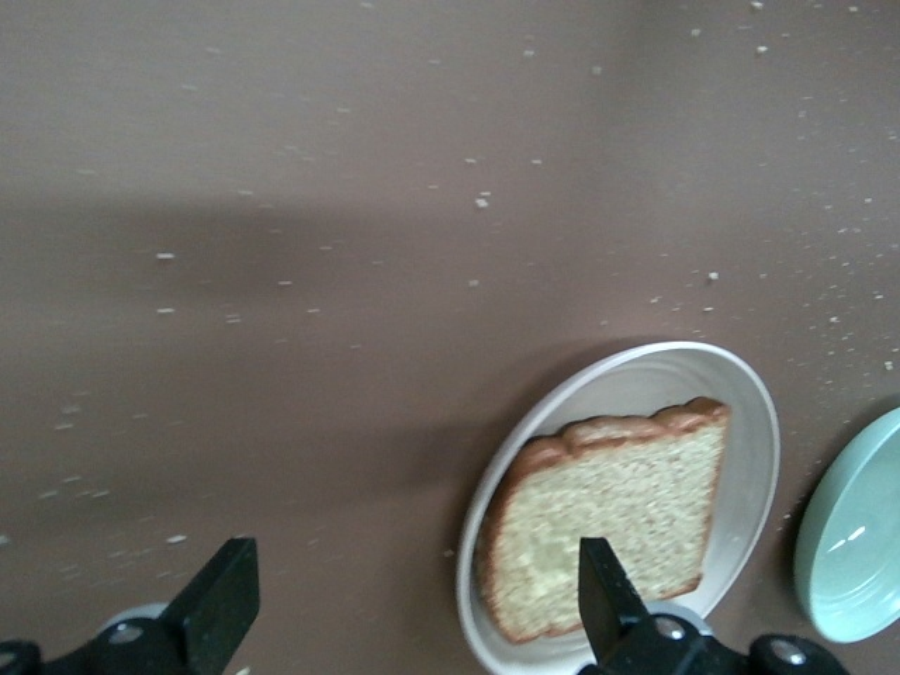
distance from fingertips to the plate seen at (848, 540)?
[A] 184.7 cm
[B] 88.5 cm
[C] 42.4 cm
C
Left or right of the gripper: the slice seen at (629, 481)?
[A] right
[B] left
A
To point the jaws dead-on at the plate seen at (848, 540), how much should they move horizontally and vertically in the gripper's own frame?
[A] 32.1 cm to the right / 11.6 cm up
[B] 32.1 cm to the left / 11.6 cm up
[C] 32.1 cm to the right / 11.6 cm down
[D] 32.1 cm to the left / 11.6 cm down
C
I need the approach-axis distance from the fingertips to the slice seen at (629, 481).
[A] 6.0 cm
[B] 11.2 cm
B
